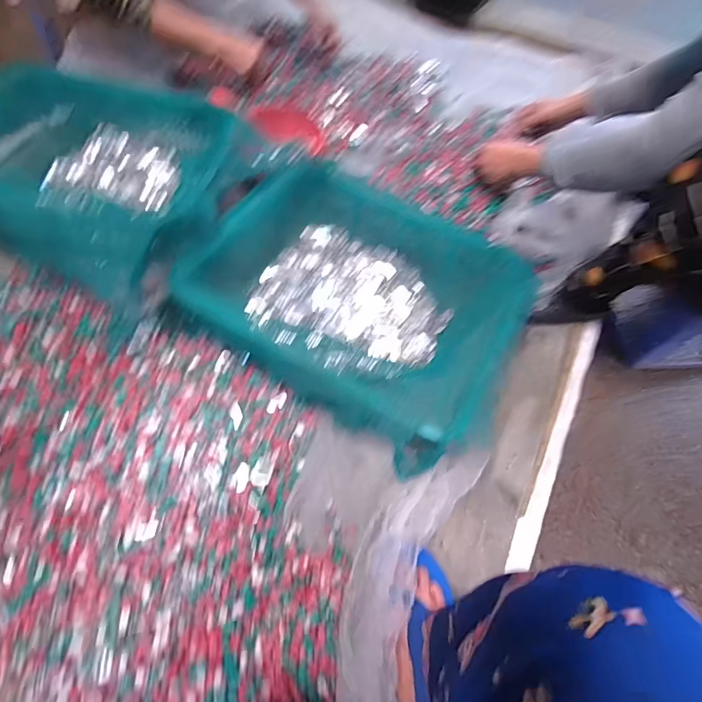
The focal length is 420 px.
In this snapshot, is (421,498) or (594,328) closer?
(421,498)

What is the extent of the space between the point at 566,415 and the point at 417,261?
1.226 feet

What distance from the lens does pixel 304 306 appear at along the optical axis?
72.5 cm

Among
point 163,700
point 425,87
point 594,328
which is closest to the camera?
point 163,700

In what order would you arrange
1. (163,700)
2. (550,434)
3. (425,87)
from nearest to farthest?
(163,700) → (550,434) → (425,87)

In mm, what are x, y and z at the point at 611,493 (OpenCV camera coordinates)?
(495, 271, 796)

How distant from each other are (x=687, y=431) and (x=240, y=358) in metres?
0.899

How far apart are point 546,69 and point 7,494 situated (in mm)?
1472

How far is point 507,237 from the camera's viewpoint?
2.416ft

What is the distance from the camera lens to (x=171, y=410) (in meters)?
0.576

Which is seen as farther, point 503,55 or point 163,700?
point 503,55

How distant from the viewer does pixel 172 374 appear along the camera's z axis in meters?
0.634

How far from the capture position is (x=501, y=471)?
0.653 m

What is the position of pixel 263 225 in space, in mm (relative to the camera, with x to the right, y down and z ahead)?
(-156, -223, 743)

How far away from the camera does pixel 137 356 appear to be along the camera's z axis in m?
0.686

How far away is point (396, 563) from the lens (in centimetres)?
51.4

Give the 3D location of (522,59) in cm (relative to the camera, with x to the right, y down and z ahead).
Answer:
(47.2, -80.2, 114.9)

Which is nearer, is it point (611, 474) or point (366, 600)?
point (366, 600)

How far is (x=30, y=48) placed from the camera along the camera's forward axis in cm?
154.2

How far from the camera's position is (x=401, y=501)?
1.782 ft

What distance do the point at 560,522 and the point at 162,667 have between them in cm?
66.3

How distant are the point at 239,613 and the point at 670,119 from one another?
0.826m

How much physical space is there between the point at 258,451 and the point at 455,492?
280 mm
